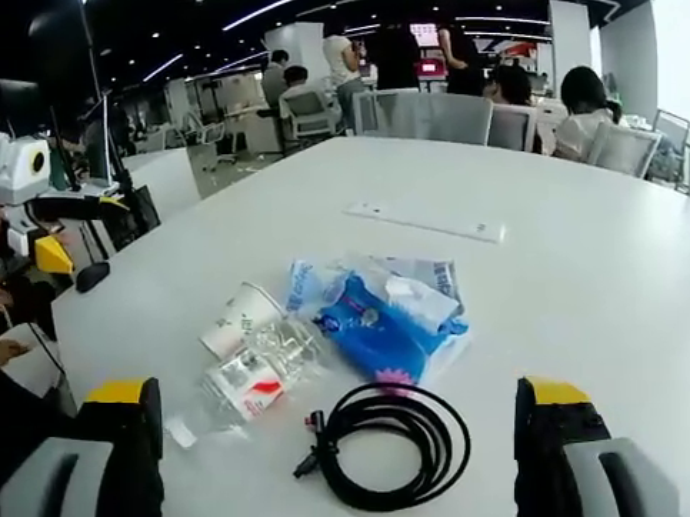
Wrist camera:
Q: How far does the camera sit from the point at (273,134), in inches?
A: 161.3 in
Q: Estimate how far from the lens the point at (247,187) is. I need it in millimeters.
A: 840 mm
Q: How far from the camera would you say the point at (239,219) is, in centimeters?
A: 65.8 cm
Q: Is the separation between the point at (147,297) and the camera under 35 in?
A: Yep
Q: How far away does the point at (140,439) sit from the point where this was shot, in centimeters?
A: 5.9 cm
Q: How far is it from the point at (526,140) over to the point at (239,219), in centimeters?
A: 127.8 cm
